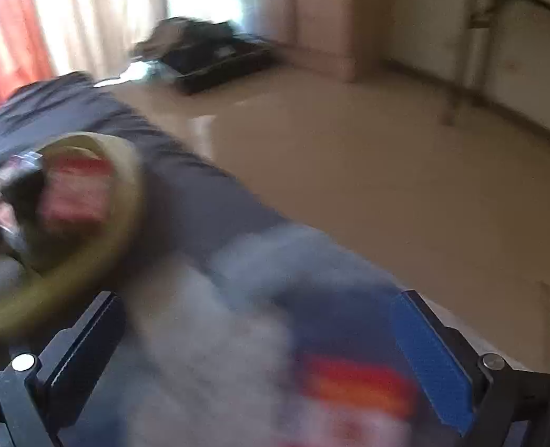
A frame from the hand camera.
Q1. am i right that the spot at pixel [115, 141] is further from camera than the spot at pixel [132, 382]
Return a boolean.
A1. True

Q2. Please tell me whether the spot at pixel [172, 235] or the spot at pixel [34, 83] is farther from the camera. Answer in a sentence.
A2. I think the spot at pixel [34, 83].

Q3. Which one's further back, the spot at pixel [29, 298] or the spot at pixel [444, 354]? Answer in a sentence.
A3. That would be the spot at pixel [29, 298].

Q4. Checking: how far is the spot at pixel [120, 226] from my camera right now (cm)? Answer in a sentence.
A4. Its depth is about 25.4 centimeters.

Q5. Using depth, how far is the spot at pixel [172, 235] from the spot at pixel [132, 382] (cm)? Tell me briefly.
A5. roughly 13.9 centimeters

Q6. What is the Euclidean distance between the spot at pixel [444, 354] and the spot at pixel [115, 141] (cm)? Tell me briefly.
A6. 37.2 centimeters or so.

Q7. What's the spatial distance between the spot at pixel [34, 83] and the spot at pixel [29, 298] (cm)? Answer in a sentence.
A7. It's about 65.9 centimeters.

